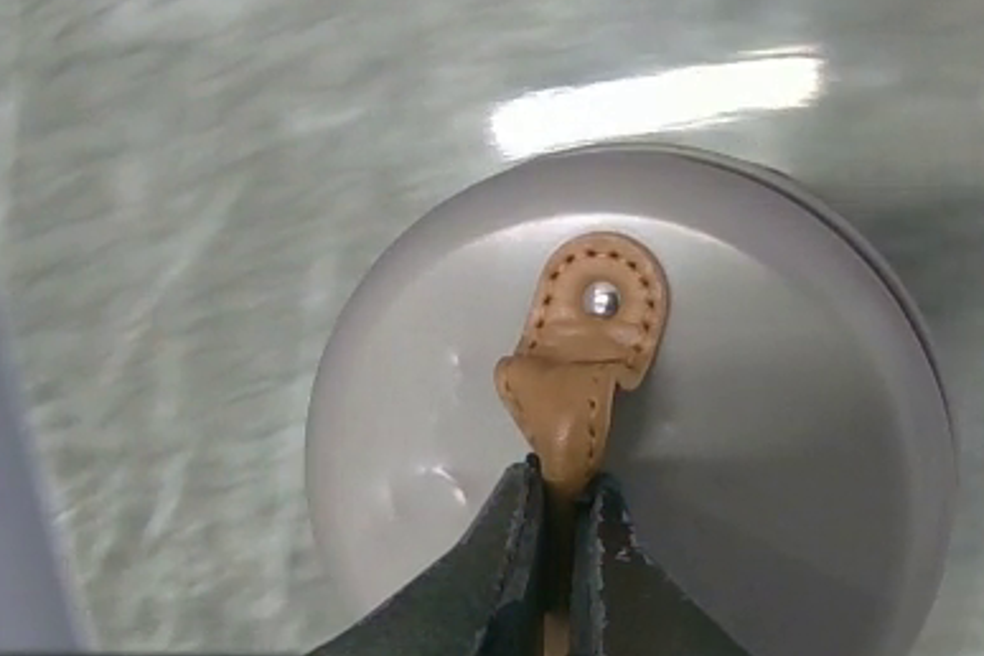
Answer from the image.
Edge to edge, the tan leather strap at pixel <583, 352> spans 2 centimetres.
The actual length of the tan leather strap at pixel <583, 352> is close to 3 centimetres.
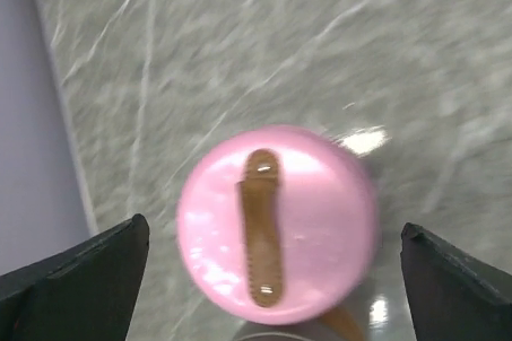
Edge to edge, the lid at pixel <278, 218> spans 11 centimetres.
